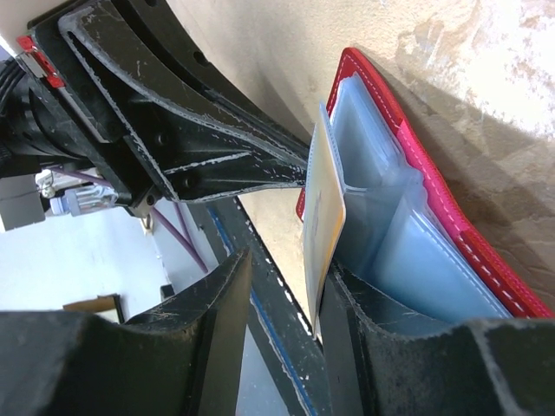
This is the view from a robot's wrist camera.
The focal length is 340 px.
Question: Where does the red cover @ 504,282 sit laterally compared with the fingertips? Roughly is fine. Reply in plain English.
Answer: The side-to-side move that centers the gripper on the red cover @ 504,282 is 6 cm to the right.

